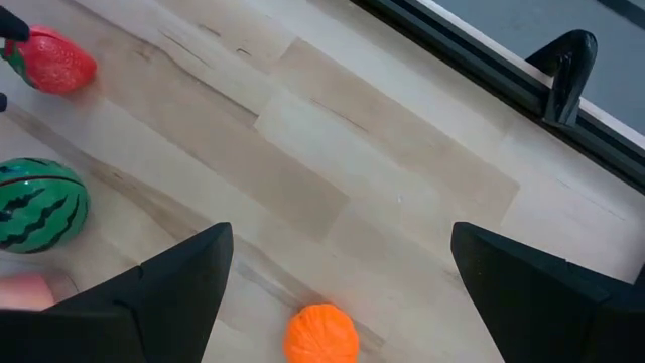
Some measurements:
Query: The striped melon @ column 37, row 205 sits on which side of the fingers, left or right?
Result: Left, judging by the image.
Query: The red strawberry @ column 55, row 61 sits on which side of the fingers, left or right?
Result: Left, judging by the image.
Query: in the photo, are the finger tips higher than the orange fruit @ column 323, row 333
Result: Yes.
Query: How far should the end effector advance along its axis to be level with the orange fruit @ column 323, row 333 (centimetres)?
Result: Something like 7.1 cm.
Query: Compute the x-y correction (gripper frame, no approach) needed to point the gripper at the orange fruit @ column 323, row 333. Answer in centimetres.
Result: To center the orange fruit @ column 323, row 333 on the tool axis, the gripper moves 1.0 cm left and 11.5 cm down.
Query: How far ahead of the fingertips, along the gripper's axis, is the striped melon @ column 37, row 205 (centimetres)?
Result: 9.1 cm more.
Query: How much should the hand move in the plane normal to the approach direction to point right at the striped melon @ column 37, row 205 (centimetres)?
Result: It's 19.1 cm left and 3.1 cm down in the gripper's frame.
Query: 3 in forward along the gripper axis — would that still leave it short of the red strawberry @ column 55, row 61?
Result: Yes.
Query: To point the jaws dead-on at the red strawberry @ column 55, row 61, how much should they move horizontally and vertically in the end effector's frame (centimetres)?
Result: Move 19.9 cm left and 5.4 cm up.
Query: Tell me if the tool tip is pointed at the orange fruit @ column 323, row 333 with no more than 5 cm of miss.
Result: No.
